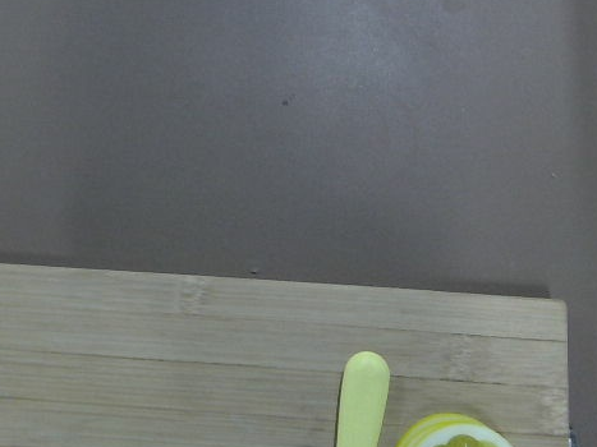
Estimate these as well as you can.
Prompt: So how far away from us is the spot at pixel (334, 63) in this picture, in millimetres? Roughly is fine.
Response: 332 millimetres

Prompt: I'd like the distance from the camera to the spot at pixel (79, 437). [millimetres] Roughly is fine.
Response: 286 millimetres

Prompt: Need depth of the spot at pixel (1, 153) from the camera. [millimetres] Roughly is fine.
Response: 317 millimetres

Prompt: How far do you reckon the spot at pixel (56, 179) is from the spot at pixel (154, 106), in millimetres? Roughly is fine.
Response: 66 millimetres

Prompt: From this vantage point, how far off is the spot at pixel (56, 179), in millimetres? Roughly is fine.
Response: 317 millimetres

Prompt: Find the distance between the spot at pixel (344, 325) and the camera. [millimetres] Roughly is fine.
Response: 296 millimetres

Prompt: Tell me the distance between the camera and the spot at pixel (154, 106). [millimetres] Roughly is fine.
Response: 325 millimetres

